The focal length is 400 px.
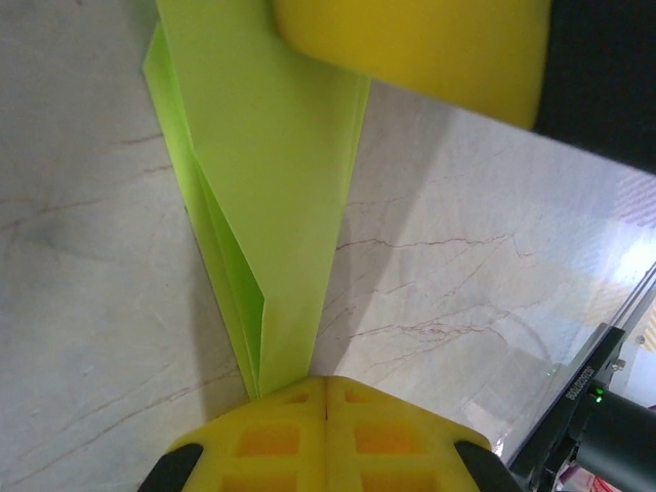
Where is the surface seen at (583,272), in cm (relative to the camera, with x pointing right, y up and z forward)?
(15.3, -1.4, 23.3)

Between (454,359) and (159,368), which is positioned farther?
(454,359)

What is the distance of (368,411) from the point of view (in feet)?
0.243

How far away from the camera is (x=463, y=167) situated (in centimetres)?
10.9

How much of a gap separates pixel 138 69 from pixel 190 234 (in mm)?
24

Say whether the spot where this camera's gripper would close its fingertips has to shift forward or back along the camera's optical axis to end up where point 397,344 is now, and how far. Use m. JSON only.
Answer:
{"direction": "forward", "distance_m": 0.021}

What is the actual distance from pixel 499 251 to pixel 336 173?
9.1 cm

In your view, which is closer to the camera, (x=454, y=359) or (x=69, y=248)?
(x=69, y=248)

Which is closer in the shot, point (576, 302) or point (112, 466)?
point (112, 466)

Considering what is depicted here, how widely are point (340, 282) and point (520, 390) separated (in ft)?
0.579

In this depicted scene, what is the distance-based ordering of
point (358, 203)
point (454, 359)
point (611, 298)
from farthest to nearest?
point (611, 298) > point (454, 359) > point (358, 203)

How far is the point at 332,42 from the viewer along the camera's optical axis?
5.1 cm

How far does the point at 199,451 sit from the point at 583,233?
0.218 meters

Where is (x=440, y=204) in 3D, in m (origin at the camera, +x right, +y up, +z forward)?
(0.031, 0.011, 0.107)

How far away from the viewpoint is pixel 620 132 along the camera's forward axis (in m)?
0.038

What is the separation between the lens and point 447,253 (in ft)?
0.385

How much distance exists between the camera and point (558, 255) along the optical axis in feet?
0.622

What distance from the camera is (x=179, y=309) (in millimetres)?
64

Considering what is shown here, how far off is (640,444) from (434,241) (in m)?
0.280

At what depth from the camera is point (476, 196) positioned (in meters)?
0.119

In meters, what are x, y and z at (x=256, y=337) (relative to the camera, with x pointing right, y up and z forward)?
(-0.012, -0.017, 0.075)

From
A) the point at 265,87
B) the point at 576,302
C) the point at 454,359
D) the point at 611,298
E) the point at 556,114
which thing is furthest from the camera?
the point at 611,298

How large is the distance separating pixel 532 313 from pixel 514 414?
7.1cm

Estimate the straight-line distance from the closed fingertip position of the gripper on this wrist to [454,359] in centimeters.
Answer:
6.9

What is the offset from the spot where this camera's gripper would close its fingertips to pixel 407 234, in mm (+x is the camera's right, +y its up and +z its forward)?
(20, 38, 8)

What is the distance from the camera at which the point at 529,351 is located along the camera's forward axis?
0.205 m

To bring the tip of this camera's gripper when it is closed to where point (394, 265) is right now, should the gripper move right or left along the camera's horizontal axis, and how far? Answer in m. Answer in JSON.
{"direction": "right", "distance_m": 0.017}
